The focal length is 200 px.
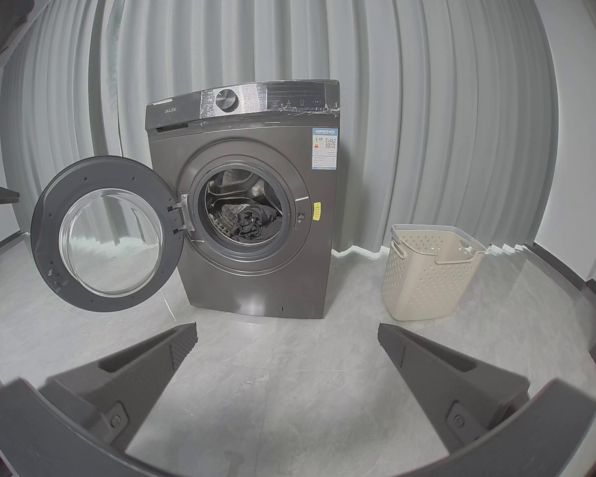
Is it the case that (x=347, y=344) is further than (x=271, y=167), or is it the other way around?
(x=347, y=344)

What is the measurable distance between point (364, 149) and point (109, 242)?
6.218ft

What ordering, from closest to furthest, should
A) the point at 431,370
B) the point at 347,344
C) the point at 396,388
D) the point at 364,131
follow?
the point at 431,370 < the point at 396,388 < the point at 347,344 < the point at 364,131

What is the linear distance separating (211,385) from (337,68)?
1474mm

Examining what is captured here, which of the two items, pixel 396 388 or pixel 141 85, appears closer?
pixel 396 388

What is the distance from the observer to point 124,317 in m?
0.678

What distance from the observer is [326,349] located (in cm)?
66.5

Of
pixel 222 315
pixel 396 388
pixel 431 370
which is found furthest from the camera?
pixel 222 315

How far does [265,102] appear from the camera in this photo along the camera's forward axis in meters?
0.424

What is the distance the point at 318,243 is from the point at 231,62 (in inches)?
40.16

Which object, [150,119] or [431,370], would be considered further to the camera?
[150,119]

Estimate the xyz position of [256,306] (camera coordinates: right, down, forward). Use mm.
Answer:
(-163, 274, 753)

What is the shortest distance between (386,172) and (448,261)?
24.54 inches

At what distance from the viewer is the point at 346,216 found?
1.143 meters

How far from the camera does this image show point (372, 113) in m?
0.911

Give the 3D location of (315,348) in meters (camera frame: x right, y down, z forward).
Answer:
(0.068, 0.406, 0.668)

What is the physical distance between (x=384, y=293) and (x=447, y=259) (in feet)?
1.221

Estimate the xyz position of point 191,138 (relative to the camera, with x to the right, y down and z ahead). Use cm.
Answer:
(-30.3, -28.8, 46.8)

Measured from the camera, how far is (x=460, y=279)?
2.136 ft

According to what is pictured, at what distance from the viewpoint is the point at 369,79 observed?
82.6cm

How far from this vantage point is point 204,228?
0.620 m

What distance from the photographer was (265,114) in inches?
17.23

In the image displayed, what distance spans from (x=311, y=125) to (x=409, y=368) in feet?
1.690
